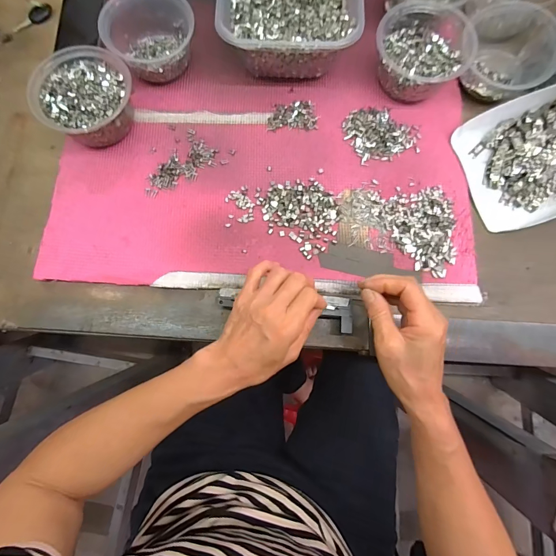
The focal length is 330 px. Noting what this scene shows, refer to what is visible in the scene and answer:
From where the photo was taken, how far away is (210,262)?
39.4 centimetres

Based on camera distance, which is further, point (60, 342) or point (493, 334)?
point (60, 342)

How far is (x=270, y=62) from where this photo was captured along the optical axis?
0.408 metres

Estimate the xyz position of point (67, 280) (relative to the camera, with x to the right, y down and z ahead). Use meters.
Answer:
(-0.248, 0.002, 0.378)

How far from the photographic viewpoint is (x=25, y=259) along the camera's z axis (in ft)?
1.287

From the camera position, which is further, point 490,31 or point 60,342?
point 60,342

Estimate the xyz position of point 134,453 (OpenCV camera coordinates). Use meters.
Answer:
(-0.135, 0.164, 0.303)

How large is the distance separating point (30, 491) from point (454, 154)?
0.575 m

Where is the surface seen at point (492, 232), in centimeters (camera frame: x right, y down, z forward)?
(26.7, -5.7, 41.6)

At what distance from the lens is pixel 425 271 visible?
39.2cm

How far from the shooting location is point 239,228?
40.2cm

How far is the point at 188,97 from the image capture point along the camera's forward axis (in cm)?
44.6

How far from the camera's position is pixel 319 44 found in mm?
385

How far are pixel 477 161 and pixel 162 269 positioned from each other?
16.61 inches

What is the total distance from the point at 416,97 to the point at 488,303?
277 millimetres

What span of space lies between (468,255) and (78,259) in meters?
0.465

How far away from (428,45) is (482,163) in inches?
6.56

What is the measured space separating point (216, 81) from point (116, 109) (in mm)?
149

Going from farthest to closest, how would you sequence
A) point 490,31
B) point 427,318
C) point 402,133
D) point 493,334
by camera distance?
point 490,31
point 402,133
point 493,334
point 427,318

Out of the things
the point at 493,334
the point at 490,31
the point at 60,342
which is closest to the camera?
the point at 493,334

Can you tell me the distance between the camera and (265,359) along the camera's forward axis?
0.304 metres

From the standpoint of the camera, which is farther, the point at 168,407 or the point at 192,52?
the point at 192,52

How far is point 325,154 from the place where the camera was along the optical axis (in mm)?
426
